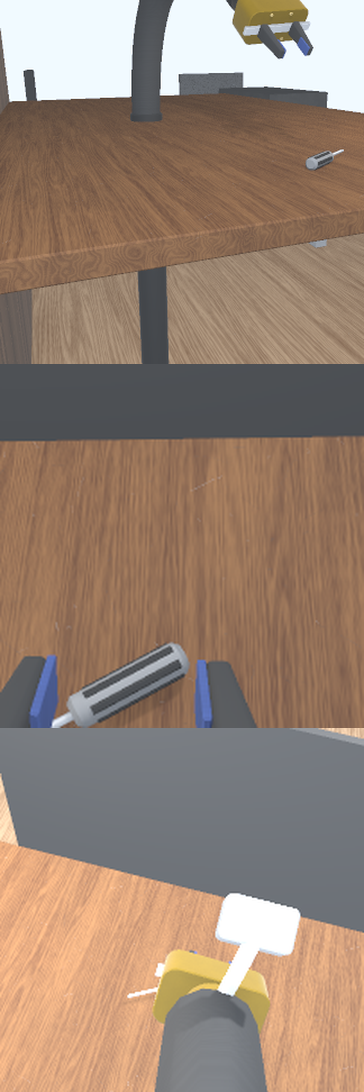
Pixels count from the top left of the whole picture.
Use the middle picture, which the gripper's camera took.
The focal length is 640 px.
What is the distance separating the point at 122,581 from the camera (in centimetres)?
37.3

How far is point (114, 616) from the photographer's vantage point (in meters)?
0.362

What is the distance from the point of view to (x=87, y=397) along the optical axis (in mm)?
856

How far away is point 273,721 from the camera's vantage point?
0.329 meters

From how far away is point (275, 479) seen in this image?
406 mm

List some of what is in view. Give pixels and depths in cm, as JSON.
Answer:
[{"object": "screwdriver", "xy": [126, 685], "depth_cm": 32.2}]

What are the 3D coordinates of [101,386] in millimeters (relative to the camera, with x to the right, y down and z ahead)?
(-104, -203, 839)

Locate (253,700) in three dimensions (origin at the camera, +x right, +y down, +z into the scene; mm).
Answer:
(38, 81, 335)

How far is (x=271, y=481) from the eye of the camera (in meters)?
0.406

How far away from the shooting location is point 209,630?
0.356m

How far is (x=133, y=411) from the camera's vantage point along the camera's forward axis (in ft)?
2.881
